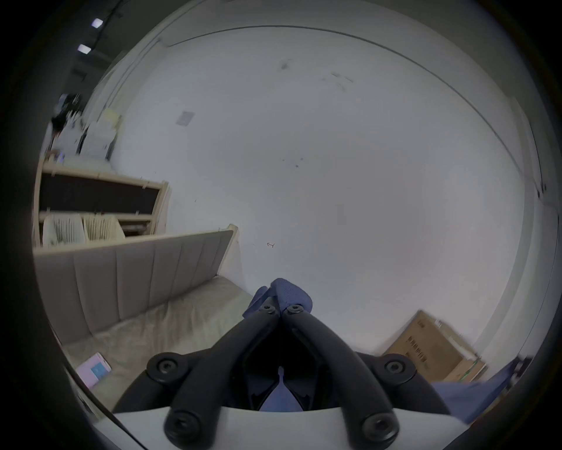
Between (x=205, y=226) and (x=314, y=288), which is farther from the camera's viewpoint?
(x=205, y=226)

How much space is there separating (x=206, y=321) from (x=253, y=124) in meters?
1.349

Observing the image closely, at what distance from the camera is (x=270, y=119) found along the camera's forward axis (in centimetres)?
109.5

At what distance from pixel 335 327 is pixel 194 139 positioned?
6.386ft

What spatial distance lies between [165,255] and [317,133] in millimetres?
1143

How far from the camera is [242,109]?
1.144 metres

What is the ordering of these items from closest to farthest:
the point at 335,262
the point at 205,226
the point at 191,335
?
the point at 191,335 → the point at 335,262 → the point at 205,226

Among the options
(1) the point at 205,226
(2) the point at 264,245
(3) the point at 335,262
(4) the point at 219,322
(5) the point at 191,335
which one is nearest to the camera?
(5) the point at 191,335

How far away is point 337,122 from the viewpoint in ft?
3.233

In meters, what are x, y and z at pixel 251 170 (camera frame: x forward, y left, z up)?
(1.134, 0.210, 0.390)

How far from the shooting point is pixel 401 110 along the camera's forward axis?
2.810 ft

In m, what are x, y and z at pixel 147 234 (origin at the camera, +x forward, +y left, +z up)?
(1.295, 1.329, -0.089)

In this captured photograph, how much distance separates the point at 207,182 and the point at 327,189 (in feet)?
2.994

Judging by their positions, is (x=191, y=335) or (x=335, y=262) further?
(x=335, y=262)

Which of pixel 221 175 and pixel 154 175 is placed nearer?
pixel 221 175

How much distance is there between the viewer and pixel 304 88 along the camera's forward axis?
40.49 inches

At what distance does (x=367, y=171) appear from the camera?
0.954 meters

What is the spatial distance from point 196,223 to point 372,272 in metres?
1.376

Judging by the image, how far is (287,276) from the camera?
1098 mm

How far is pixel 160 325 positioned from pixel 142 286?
7.61 inches

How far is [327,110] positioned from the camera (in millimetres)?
997

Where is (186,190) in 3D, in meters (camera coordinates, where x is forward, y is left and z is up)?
(1.273, 0.822, 0.301)

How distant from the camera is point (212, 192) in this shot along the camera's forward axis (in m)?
1.211
